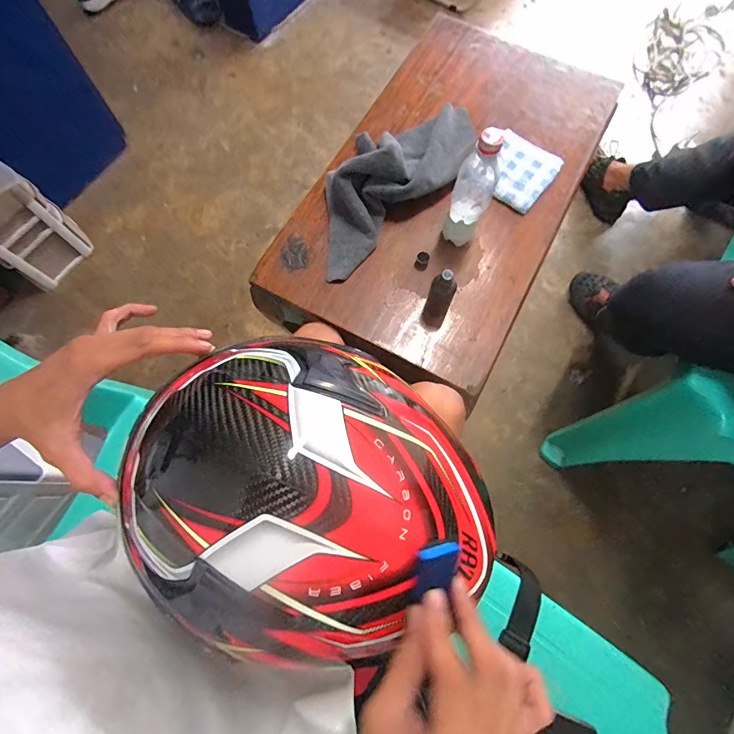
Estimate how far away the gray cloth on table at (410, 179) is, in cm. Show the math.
Opposite edges: (325, 276), (476, 137)
Real size ≈ 33.4 cm
Size in the image = sqrt((476 - 325)^2 + (276 - 137)^2) = 205 px
Focal length ≈ 390 px
Depth = focal length * real size / size in the image = 390 * 33.4 / 205 = 63.5 cm
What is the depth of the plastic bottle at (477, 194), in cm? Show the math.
Opposite edges: (493, 126), (455, 246)
Real size ≈ 18.1 cm
Size in the image = sqrt((493 - 455)^2 + (246 - 126)^2) = 126 px
Depth = focal length * real size / size in the image = 390 * 18.1 / 126 = 56.0 cm
